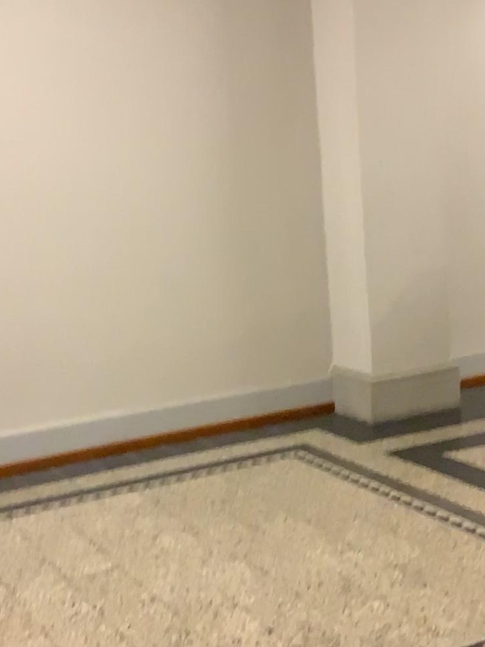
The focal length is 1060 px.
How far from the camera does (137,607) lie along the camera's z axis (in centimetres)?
349

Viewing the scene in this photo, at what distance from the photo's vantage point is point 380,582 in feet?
11.7

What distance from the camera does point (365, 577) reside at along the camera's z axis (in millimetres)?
3619

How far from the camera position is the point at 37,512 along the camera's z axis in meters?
4.55

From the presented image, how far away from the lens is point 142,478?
4.95 metres

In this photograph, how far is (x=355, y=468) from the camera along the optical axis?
4.87 m

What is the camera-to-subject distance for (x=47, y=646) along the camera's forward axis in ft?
10.6
